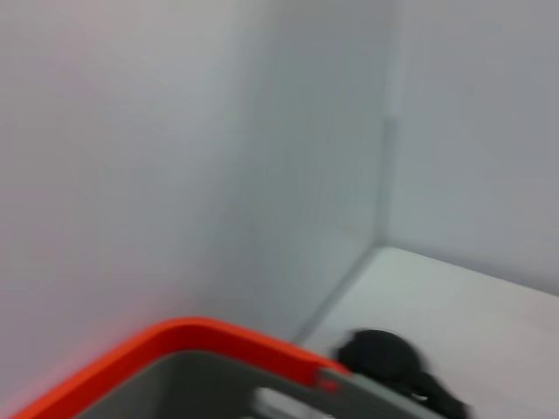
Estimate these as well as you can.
* **line length pixel x=493, y=333 to the orange handle clip at x=175, y=336:** 46.7 cm
* **depth at pixel x=318, y=224:** 67.0 cm
* **more distant of the orange handle clip at x=175, y=336 / pixel x=460, y=37:** Pixel x=460, y=37
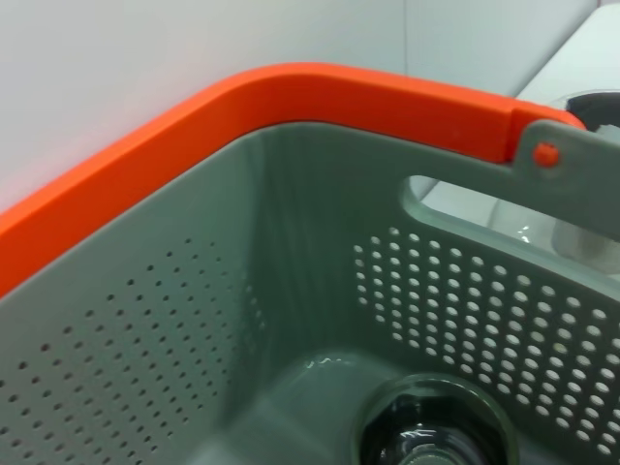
* **line length pixel x=136, y=205 to pixel x=211, y=217:** 3.9 cm
* **depth at pixel x=28, y=144:** 20.2 cm
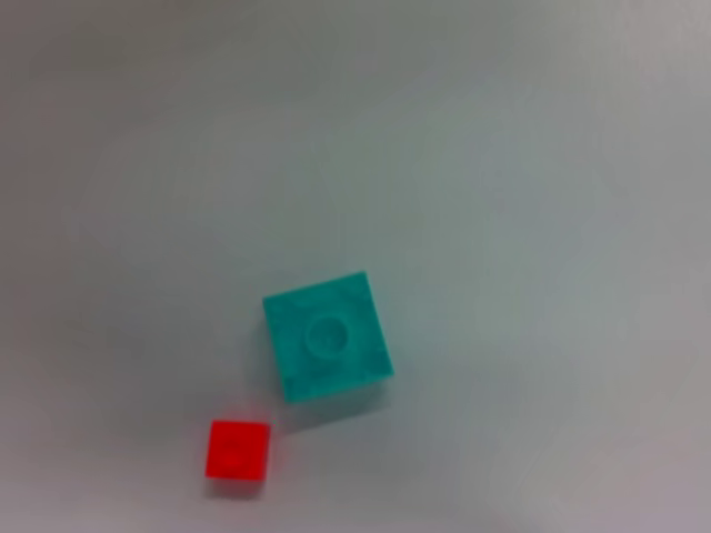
* **line length the teal block at x=328, y=350 to the red block at x=238, y=449:** 3.9 cm
* **depth at pixel x=207, y=305:** 21.6 cm
